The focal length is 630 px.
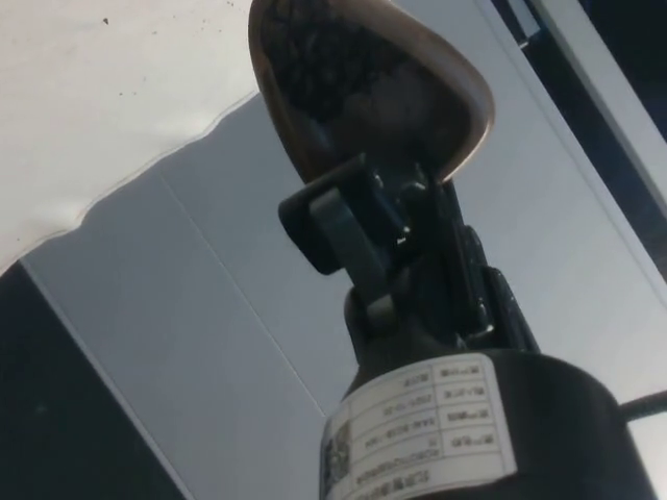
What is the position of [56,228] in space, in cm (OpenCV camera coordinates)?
(-37.4, -4.4, 85.8)

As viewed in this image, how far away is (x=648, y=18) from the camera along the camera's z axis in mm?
1608

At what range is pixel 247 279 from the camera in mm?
1545

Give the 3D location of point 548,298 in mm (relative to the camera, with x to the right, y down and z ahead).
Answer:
(484, 84, 1444)

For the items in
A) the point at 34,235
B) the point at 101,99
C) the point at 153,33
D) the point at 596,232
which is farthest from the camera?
the point at 596,232

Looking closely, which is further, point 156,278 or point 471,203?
point 156,278

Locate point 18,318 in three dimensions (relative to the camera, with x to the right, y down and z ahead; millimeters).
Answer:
(-752, 135, 1516)

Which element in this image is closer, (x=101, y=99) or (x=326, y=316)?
(x=101, y=99)

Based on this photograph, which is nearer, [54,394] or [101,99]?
[101,99]

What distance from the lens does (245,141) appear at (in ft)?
4.78

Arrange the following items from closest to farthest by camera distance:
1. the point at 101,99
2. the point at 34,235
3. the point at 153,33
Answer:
the point at 153,33, the point at 101,99, the point at 34,235

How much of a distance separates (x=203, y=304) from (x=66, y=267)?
36.6cm

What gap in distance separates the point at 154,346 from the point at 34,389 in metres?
0.29

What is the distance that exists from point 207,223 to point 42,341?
0.49 metres

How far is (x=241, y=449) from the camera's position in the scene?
5.405ft

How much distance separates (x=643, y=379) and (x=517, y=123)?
0.64 metres

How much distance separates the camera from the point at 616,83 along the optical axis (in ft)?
5.11

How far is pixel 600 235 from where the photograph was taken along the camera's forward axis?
4.571ft

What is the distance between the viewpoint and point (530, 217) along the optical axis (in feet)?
4.64

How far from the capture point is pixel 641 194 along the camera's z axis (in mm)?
1617

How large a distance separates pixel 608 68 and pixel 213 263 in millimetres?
1071

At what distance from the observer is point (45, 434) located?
143.4cm

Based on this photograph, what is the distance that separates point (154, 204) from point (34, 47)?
1.17 metres
